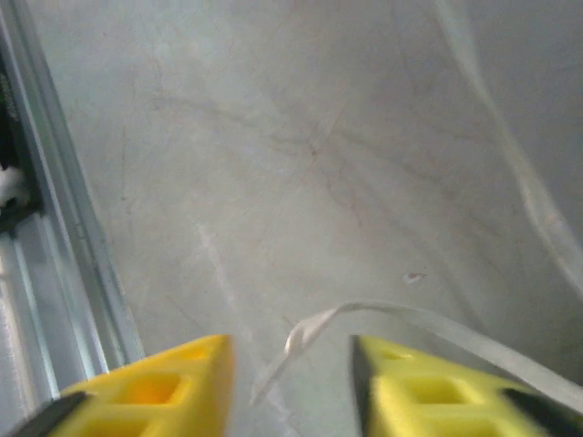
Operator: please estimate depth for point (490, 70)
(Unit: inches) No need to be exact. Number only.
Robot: 8
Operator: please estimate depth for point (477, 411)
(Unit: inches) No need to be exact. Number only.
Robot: 2
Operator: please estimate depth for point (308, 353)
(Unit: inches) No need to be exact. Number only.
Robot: 8
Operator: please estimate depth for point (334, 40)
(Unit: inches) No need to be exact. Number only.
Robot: 9
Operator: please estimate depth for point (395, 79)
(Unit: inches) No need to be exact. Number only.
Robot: 8
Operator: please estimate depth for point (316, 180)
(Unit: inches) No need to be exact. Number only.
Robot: 8
